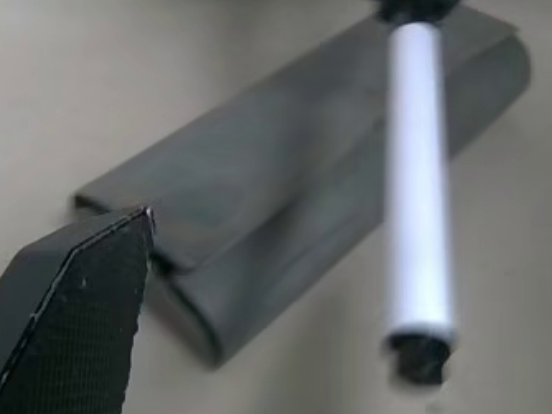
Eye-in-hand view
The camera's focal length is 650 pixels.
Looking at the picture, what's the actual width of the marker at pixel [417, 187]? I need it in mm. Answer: 12 millimeters
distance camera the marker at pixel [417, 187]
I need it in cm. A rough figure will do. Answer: 12 centimeters
